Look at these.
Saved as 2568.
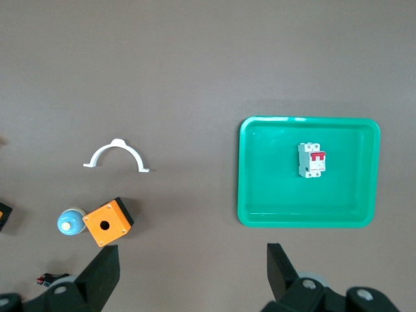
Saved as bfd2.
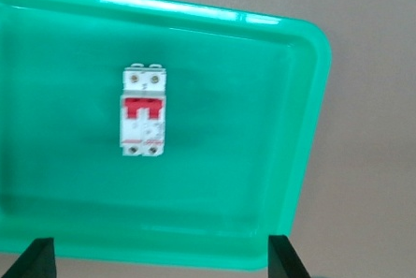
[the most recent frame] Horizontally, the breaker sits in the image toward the left.
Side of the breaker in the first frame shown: right.
